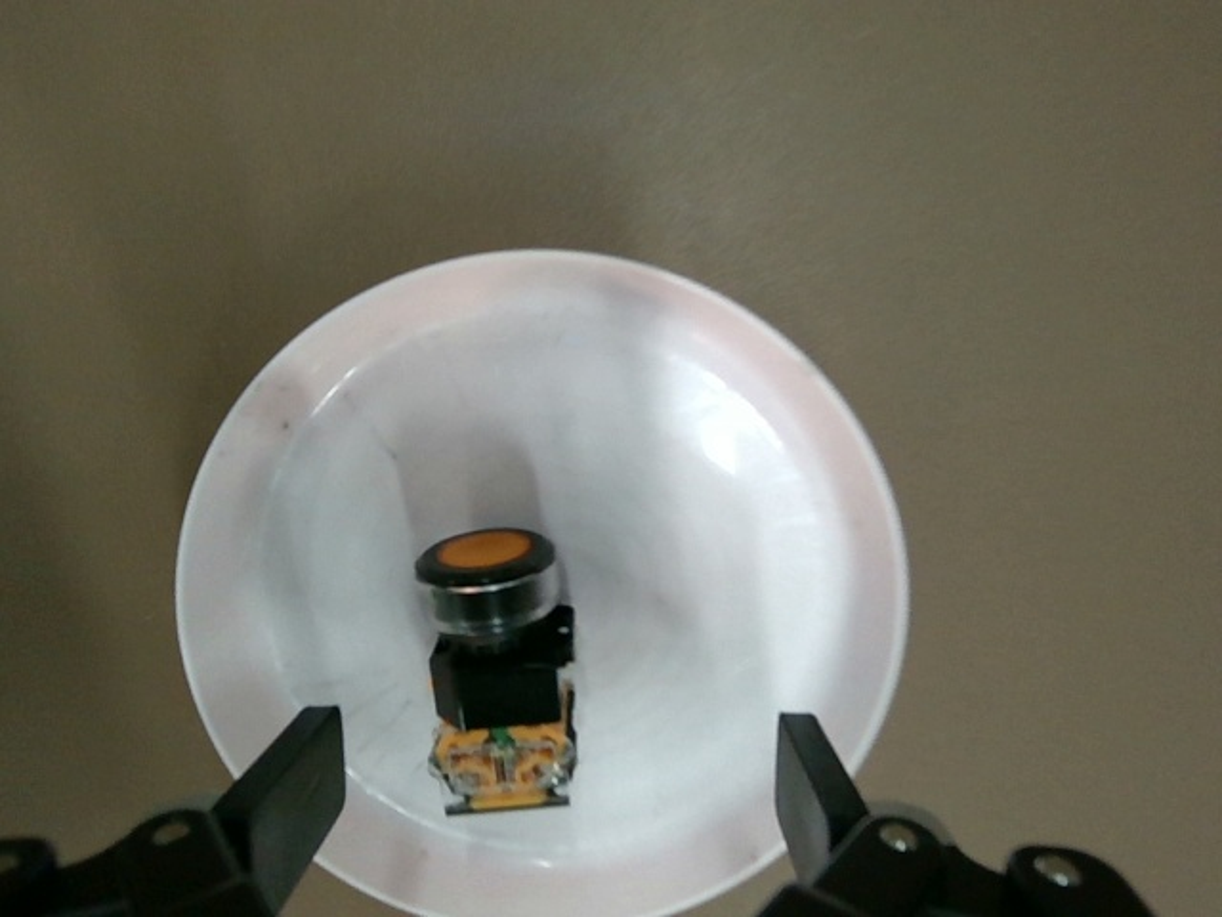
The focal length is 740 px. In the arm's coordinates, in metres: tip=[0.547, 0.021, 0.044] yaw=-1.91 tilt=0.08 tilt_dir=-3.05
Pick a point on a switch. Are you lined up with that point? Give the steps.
Switch: at (493, 660)
Spot straight below the gripper: (568, 700)
Error right in the picture ~ -0.017 m
Error up in the picture ~ 0.010 m
Picture right, in the arm's axes = (cos(yaw), sin(yaw)) = (cos(-1.91), sin(-1.91)) = (-0.333, -0.943)
Picture up, in the arm's axes = (-sin(yaw), cos(yaw)) = (0.943, -0.333)
Move = error right * picture right + error up * picture up = -0.017 * (-0.333, -0.943) + 0.010 * (0.943, -0.333) = (0.015, 0.013) m
Goal = tip + move = (0.547, 0.021) + (0.015, 0.013) = (0.562, 0.034) m
Length of the move = sqrt(0.015**2 + 0.013**2) = 0.01985 m
Lined up (within 0.02 m)? 0.01985 < 0.02, so yes
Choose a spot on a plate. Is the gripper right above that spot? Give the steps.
Plate: at (764, 478)
Spot straight below the gripper: (568, 700)
Error right in the picture ~ 0.052 m
Error up in the picture ~ 0.048 m
Picture right, in the arm's axes = (cos(yaw), sin(yaw)) = (cos(-1.91), sin(-1.91)) = (-0.333, -0.943)
Picture up, in the arm's axes = (-sin(yaw), cos(yaw)) = (0.943, -0.333)
Move = error right * picture right + error up * picture up = 0.052 * (-0.333, -0.943) + 0.048 * (0.943, -0.333) = (0.028, -0.065) m
Goal = tip + move = (0.547, 0.021) + (0.028, -0.065) = (0.575, -0.044) m
Length of the move = sqrt(0.028**2 + (-0.065)**2) = 0.071 m
Lined up (within 0.02 m)? 0.071 >= 0.02, so no
